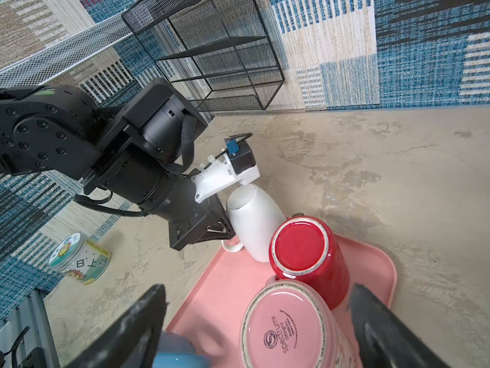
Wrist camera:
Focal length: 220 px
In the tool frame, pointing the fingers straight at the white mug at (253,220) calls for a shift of 0.3 cm to the left and 11.3 cm down.
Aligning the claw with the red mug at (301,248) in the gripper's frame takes 5.3 cm to the right and 10.5 cm down.
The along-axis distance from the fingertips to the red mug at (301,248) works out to 13.5 cm.
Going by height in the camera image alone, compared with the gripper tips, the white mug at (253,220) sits higher.
